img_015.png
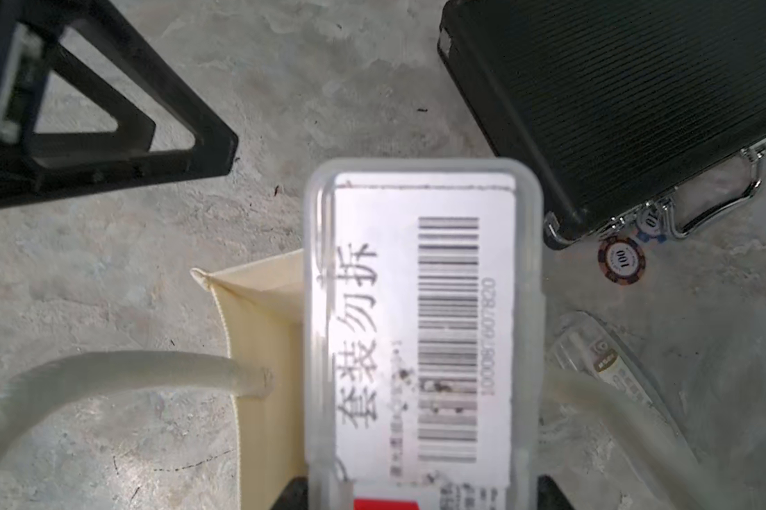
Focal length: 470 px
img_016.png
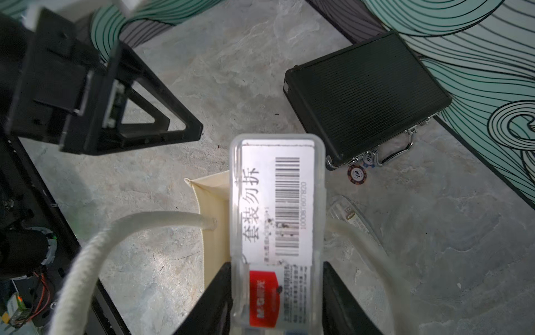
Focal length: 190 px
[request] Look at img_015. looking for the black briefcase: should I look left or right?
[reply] Right
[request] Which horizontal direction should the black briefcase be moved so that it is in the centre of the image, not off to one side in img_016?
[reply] Left
